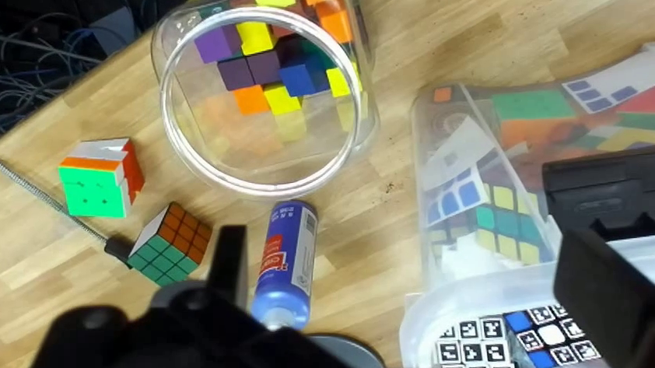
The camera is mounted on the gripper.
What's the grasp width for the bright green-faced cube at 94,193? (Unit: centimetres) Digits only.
5.7

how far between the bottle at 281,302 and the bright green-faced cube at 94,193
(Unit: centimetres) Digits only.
21.0

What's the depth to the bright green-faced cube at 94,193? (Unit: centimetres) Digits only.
53.9

